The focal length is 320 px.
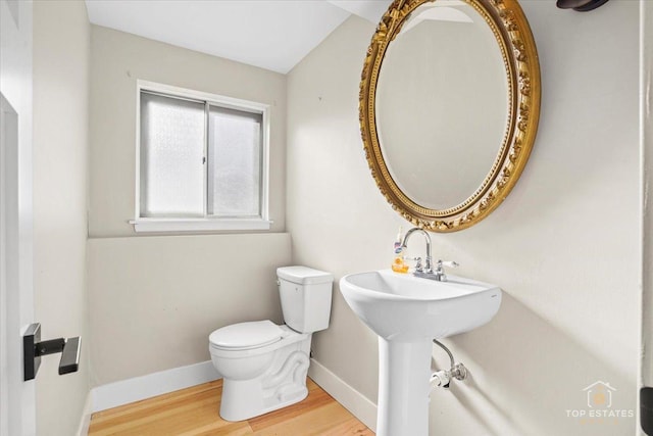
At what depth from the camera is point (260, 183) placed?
2682 millimetres

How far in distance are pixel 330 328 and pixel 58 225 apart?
1569 millimetres

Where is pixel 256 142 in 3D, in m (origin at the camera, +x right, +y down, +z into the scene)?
(-0.58, -0.62, 2.67)

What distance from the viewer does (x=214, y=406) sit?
197 cm

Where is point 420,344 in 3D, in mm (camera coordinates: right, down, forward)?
(350, 470, 1201)

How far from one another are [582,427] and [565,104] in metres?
0.99

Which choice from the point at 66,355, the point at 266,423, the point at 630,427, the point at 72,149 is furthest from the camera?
the point at 266,423

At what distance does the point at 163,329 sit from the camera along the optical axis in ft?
7.00

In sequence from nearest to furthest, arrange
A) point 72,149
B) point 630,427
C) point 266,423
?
point 630,427
point 72,149
point 266,423

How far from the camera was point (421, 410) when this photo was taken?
122 cm

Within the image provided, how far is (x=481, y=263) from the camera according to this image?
4.14ft

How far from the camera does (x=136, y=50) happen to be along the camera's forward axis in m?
2.12

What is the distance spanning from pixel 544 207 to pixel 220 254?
1950mm

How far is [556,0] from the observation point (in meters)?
1.01

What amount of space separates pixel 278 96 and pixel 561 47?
2.05 meters

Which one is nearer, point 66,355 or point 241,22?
point 66,355

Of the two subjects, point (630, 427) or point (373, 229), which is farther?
point (373, 229)

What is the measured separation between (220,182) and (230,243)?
51 centimetres

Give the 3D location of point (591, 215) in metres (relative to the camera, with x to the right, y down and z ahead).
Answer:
(0.79, -0.01, 0.97)

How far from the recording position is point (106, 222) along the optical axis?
6.72 feet

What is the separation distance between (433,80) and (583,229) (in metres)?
0.84

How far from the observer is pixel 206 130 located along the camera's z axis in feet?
8.02

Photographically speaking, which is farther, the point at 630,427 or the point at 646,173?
the point at 630,427
